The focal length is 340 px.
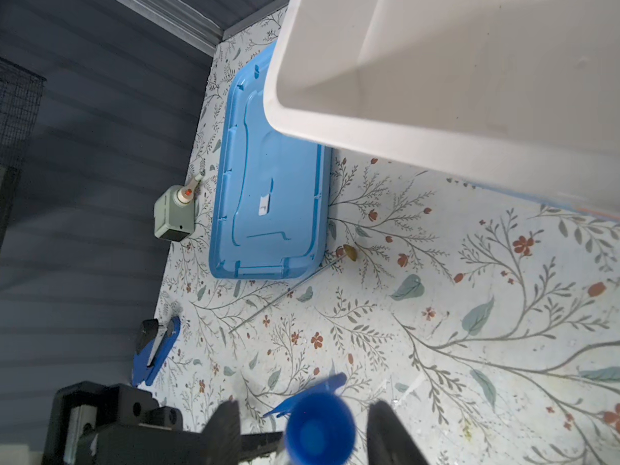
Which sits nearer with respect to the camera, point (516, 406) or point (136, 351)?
point (516, 406)

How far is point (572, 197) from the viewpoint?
89mm

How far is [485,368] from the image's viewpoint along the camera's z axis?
25.2 cm

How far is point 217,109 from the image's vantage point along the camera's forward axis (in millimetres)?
655

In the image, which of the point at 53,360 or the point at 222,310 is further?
the point at 53,360

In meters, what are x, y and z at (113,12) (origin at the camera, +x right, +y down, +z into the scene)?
(-0.370, -0.389, 0.628)

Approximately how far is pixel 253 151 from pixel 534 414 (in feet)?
1.443

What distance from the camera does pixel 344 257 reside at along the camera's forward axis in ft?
1.203

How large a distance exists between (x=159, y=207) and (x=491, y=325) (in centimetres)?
56.7

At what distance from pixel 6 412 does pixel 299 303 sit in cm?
60.0

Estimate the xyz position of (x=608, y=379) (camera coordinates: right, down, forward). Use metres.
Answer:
(0.175, 0.080, 0.205)

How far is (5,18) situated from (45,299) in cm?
44.5

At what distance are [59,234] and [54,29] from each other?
0.335 m

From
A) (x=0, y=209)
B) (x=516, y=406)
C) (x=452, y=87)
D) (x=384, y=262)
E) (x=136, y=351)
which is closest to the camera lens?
(x=516, y=406)

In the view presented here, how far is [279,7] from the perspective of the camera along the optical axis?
0.580 meters

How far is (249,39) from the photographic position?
1.996 ft

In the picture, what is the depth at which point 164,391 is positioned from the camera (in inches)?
24.08

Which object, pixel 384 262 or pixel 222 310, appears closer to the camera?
pixel 384 262

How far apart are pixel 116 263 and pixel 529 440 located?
707 millimetres

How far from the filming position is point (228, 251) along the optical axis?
1.728ft

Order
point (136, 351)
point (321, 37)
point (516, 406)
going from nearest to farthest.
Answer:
point (321, 37), point (516, 406), point (136, 351)

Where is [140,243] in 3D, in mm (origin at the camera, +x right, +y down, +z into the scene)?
(-356, 21, 712)

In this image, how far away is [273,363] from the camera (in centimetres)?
41.7
